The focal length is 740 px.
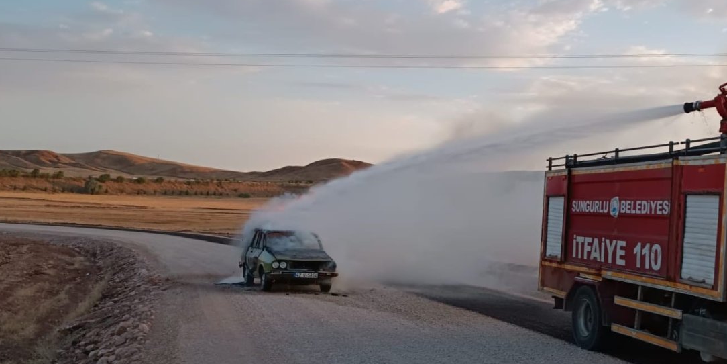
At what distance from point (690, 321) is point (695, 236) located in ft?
3.31

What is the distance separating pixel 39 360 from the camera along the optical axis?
1296 cm

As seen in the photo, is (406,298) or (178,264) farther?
(178,264)

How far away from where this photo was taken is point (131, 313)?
14.4 meters

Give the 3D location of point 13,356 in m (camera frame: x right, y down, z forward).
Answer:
(-6.78, 3.38, 14.43)

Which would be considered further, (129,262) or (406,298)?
(129,262)

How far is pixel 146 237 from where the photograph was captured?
1526 inches

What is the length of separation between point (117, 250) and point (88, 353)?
63.5 feet

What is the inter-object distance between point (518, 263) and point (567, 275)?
46.9 feet

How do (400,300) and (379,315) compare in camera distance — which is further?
(400,300)

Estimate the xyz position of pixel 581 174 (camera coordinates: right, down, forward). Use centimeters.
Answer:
(343, -11, 1151)

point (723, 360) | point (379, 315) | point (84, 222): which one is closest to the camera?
point (723, 360)

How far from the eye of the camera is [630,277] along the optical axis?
387 inches

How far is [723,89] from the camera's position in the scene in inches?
405

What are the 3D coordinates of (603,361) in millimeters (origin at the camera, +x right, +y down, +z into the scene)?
(3223, 2411, 9835)

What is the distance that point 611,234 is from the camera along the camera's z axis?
10.5m

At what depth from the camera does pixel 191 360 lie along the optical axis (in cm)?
973

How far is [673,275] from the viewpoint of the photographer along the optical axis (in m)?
8.94

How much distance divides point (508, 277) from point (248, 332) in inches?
502

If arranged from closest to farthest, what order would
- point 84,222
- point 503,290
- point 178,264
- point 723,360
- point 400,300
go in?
point 723,360 → point 400,300 → point 503,290 → point 178,264 → point 84,222

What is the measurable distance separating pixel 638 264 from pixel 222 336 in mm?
6168

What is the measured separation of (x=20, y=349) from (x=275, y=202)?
11.1m

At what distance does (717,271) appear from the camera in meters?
8.10
